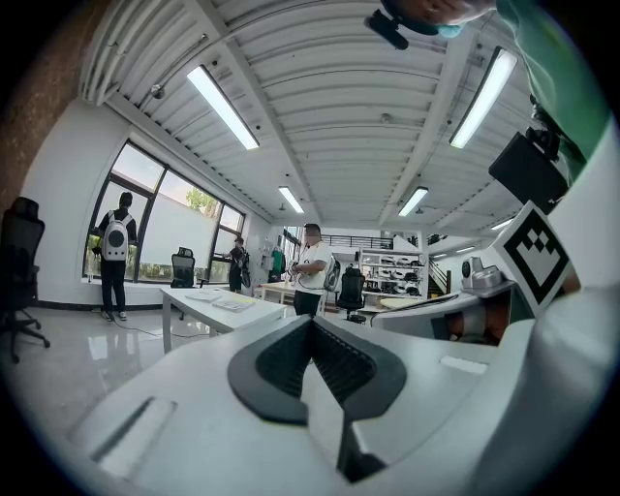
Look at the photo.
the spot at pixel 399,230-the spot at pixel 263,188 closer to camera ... the spot at pixel 263,188
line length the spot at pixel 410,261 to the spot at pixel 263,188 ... 4.41 meters
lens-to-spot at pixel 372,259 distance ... 4.05 meters
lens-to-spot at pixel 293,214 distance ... 4.93 meters
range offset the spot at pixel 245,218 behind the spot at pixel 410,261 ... 0.67 meters
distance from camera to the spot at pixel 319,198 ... 3.55 meters
